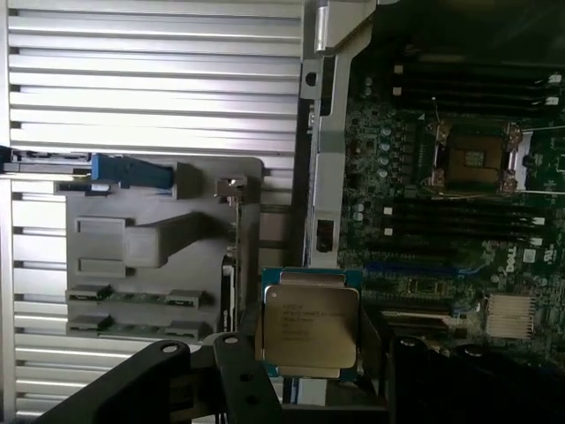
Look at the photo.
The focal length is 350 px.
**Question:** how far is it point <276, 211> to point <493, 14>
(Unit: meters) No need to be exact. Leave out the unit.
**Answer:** 0.25

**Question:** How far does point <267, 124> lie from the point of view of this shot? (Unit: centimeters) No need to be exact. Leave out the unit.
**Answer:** 37

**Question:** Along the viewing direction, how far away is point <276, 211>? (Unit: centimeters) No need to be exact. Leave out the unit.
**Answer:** 38

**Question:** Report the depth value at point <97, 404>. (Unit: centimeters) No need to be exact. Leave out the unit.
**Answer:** 7

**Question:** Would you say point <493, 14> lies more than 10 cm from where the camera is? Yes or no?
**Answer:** yes

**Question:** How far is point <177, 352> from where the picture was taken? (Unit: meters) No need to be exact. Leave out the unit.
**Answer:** 0.10

